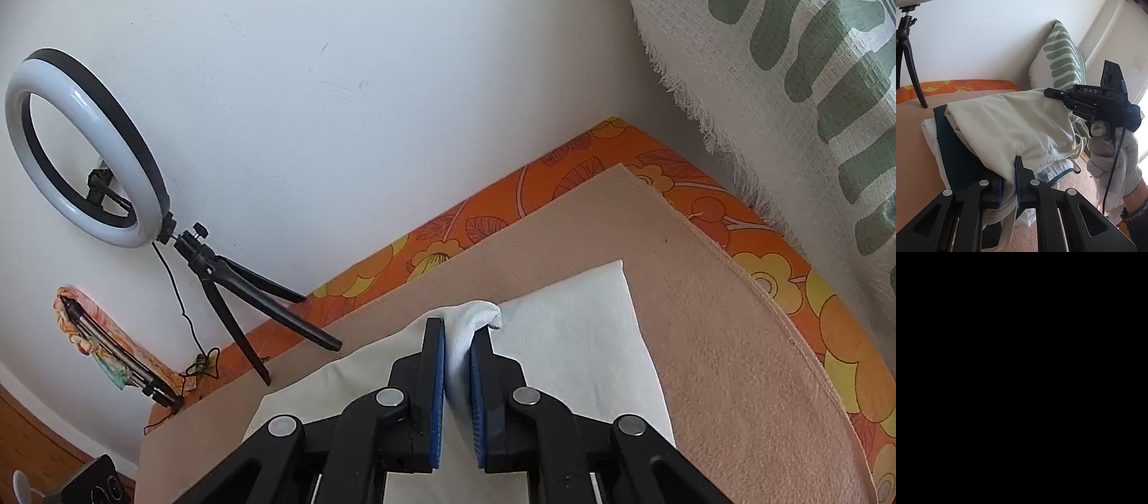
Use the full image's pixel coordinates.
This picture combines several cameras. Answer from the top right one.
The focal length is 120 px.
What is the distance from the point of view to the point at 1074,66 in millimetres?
468

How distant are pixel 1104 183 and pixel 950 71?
1.531ft

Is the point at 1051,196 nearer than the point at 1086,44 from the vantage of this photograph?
Yes

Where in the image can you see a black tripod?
(899, 68)

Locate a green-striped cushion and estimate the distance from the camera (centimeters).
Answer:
(1062, 56), 45.7 centimeters

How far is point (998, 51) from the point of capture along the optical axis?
0.373 metres

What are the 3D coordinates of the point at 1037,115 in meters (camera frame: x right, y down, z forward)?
(0.024, -0.016, 0.183)

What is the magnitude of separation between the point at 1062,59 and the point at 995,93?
13.60 inches

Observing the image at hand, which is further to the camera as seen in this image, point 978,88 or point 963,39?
point 978,88

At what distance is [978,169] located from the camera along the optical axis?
0.366 feet

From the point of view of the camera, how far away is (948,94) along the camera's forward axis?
0.260m

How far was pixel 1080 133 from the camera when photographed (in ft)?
1.621

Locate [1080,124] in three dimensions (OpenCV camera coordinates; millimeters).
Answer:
(264, -7, 484)

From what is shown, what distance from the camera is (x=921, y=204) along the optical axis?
0.088m

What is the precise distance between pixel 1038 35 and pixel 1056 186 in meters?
0.576

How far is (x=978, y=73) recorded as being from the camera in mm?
388

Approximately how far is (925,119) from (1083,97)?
0.288 meters

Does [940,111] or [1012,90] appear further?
[1012,90]

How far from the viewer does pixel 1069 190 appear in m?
0.066

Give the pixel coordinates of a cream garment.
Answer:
[1011, 124]
